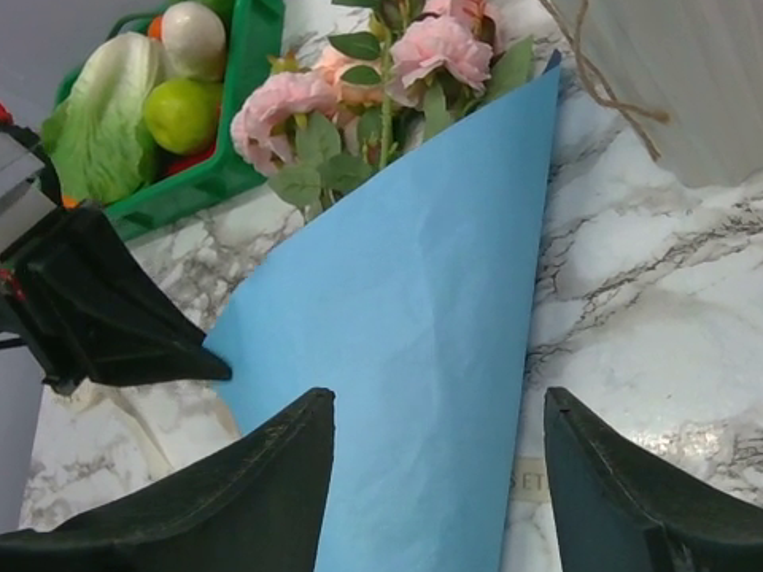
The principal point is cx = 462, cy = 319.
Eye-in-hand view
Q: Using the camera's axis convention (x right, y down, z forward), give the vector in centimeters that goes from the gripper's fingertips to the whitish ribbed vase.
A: [9.4, -13.0, 9.3]
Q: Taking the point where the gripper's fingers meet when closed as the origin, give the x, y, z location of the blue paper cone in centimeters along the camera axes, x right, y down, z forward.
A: [-3.2, -2.9, 21.2]
